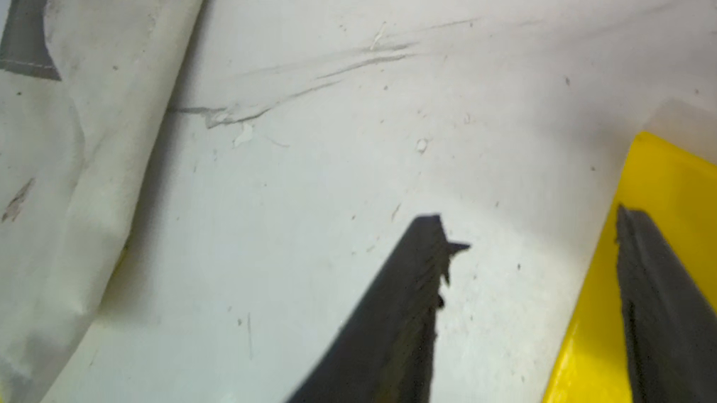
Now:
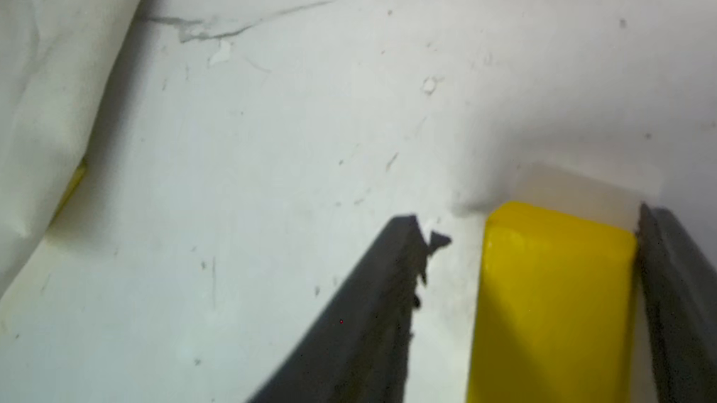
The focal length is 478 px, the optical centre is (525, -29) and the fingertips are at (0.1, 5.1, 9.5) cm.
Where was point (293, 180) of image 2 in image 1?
[314, 237]
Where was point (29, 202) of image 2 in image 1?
[84, 283]
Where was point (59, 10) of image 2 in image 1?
[101, 110]
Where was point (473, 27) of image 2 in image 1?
[454, 94]
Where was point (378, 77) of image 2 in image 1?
[379, 143]
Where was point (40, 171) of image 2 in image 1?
[92, 255]
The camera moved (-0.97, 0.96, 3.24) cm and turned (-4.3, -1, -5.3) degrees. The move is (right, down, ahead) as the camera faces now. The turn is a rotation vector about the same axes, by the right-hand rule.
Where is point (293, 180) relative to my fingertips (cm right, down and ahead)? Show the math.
In image 1: (314, 237)
Lens distortion: small
With the camera's turn undone = (314, 237) rotated by (4.3, 1, 5.3) degrees = (310, 171)
Shift in x = 310 − 293 = 17 px
Pixels from centre = 310 − 525 = -215 px
Depth = (focal length × move right − pixels from centre × move ahead) / shift = (478 × (-0.97) − (-215) × 3.24) / 17 = (-463.66 − (-696.6)) / 17 = 232.94 / 17 = 13.7 cm
Right of the camera ≈ -6.7 cm
Down from the camera ≈ 5.6 cm
From the fingertips = (right, down, depth) − fingertips = (-6.7, 5.6, 13.7) − (0.1, 5.1, 9.5) = (-6.8, 0.5, 4.2) cm
Between the fingers? no
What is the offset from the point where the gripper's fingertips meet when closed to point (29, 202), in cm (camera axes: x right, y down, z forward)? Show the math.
In image 1: (84, 283)
Lens distortion: small
With the camera's turn undone = (84, 283) rotated by (4.3, 1, 5.3) degrees = (93, 191)
Shift in x = 93 − 29 = 64 px
Pixels from centre = 93 − 525 = -432 px
Depth = (focal length × move right − pixels from centre × move ahead) / shift = (478 × (-0.97) − (-432) × 3.24) / 64 = (-463.66 − (-1399.68)) / 64 = 936.02 / 64 = 14.6 cm
Right of the camera ≈ -15.2 cm
Down from the camera ≈ 6.6 cm
From the fingertips = (right, down, depth) − fingertips = (-15.2, 6.6, 14.6) − (0.1, 5.1, 9.5) = (-15.3, 1.5, 5.1) cm
Between the fingers? no
